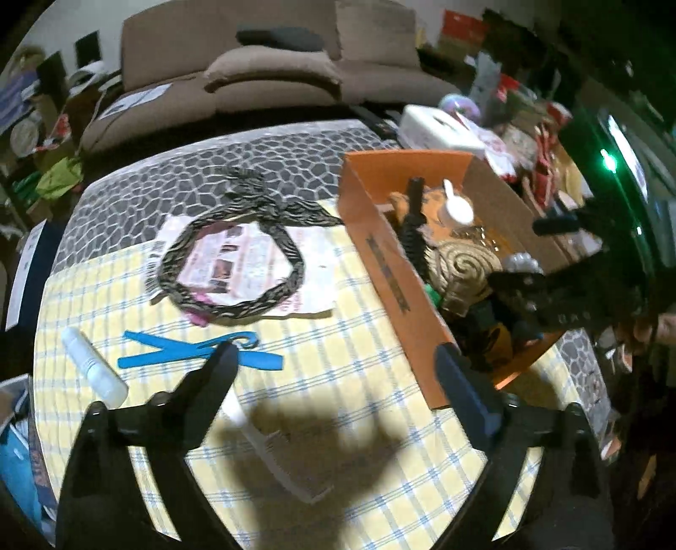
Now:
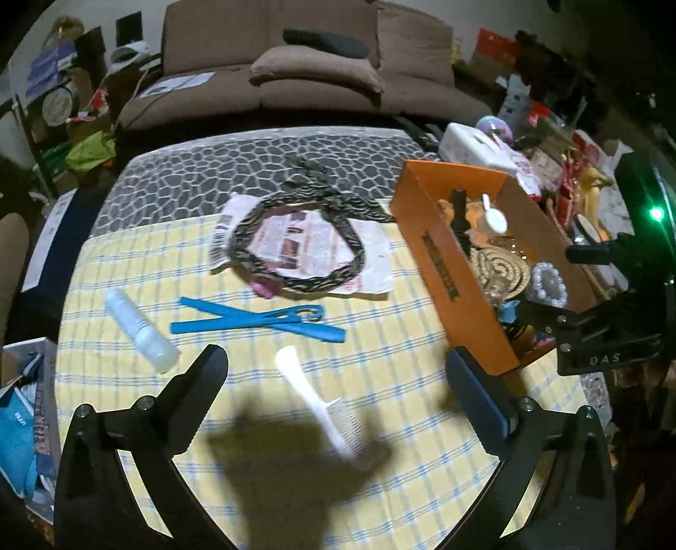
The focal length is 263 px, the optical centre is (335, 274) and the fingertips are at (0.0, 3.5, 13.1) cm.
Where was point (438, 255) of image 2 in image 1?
[384, 261]
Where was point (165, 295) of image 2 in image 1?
[113, 330]
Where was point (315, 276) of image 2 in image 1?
[244, 300]
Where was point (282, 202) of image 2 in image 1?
[213, 219]
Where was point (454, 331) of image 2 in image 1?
[410, 346]
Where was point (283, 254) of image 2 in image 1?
[214, 278]
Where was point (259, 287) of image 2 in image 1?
[192, 316]
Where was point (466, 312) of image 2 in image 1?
[418, 328]
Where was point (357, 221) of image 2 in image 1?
[297, 229]
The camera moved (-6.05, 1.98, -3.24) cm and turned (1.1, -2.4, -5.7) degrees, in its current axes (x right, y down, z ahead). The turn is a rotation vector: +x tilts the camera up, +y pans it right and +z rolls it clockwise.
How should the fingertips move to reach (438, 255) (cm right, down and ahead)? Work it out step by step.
Same point in image 1: (384, 261)
Lens distortion: too large to triangulate
Depth by eye ≈ 29.3 cm
Right of the camera ≈ 12.2 cm
Down from the camera ≈ -2.2 cm
From the fingertips = (right, down, depth) - fingertips = (12.2, -2.2, 29.3) - (0.0, 3.5, 13.1) = (12.2, -5.7, 16.2) cm
Between the fingers? no
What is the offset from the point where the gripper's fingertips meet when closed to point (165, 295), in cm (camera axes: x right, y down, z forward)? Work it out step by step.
Same point in image 1: (113, 330)
Lens distortion: too large to triangulate
Depth by eye ≈ 26.9 cm
Right of the camera ≈ -20.6 cm
Down from the camera ≈ 2.7 cm
From the fingertips = (right, down, depth) - fingertips = (-20.6, 2.7, 26.9) - (0.0, 3.5, 13.1) = (-20.6, -0.8, 13.8) cm
Between the fingers? no
